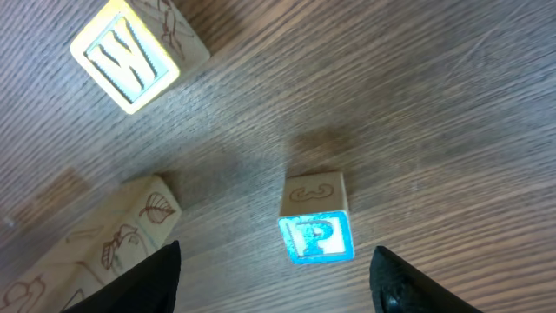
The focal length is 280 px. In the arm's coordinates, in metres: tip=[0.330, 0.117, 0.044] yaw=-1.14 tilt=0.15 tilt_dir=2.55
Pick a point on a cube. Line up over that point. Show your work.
Cube: at (314, 221)
Where the gripper would land: (287, 185)
Error right in the picture ~ 0.013 m
Error up in the picture ~ -0.006 m
Picture right, in the arm's axes = (cos(yaw), sin(yaw)) = (cos(-1.14), sin(-1.14)) = (0.418, -0.909)
Picture up, in the arm's axes = (-sin(yaw), cos(yaw)) = (0.909, 0.418)
Move = error right * picture right + error up * picture up = 0.013 * (0.418, -0.909) + (-0.006) * (0.909, 0.418) = (0.000, -0.014) m
Goal = tip + move = (0.330, 0.117) + (0.000, -0.014) = (0.330, 0.103) m
Length of the move = sqrt(0.000**2 + (-0.014)**2) = 0.014 m
Already lined up (within 0.02 m)? 0.014 < 0.02, so yes
